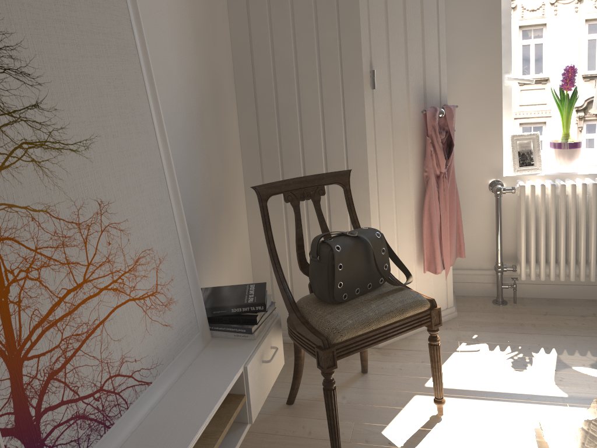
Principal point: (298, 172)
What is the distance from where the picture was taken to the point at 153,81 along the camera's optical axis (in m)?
1.60

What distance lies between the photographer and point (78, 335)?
1151 mm

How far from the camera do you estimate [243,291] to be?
6.04 ft

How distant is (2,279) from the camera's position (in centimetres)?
98

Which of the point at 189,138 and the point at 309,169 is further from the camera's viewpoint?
the point at 309,169

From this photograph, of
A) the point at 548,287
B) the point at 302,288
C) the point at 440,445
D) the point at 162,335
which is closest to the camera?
the point at 162,335

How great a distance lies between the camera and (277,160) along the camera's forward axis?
2444 millimetres

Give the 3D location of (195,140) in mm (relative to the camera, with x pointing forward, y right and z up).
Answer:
(2011, -405, 122)

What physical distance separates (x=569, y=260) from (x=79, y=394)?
2.46 metres

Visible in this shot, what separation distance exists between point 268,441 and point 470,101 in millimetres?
1951

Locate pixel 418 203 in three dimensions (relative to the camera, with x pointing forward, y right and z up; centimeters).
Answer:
(252, 59, -15)

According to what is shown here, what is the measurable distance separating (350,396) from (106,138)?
144 centimetres

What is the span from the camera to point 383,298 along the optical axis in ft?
6.07

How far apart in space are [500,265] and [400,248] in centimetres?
69

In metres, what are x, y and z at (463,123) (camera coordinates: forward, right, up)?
(2.82, 0.91, 0.26)

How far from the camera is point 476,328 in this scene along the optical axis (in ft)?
8.46

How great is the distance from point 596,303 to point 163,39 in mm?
2564

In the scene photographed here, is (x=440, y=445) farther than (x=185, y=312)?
Yes

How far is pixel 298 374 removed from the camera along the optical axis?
6.63 ft

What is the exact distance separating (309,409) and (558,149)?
1.88m

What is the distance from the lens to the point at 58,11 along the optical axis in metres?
1.24

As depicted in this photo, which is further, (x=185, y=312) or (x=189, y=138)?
(x=189, y=138)

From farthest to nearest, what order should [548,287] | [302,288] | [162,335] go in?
[548,287], [302,288], [162,335]
